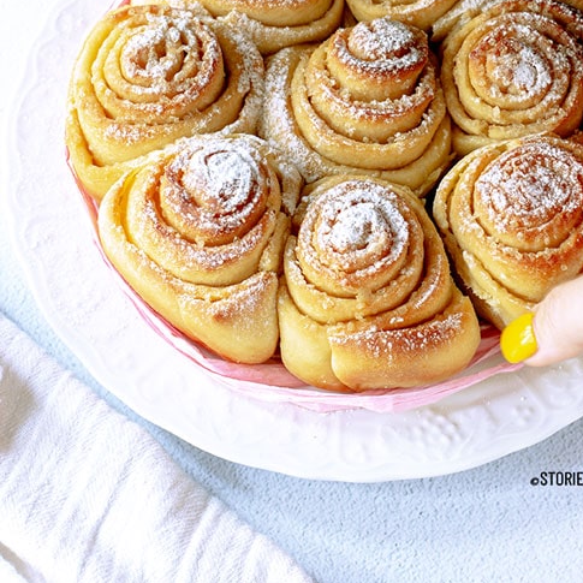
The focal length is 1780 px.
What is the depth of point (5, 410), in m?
0.80
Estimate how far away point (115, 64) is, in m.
0.78
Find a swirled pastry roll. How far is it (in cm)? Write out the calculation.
Pixel: (206, 239)
Endpoints: (179, 143), (239, 360)
Size in the image = sqrt((239 - 179)^2 + (360 - 143)^2) = 225 px
Actual size: about 9.3 cm
Depth = focal length * actual size / size in the image = 1780 * 9.3 / 225 = 73.6 cm
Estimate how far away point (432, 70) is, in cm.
78.9
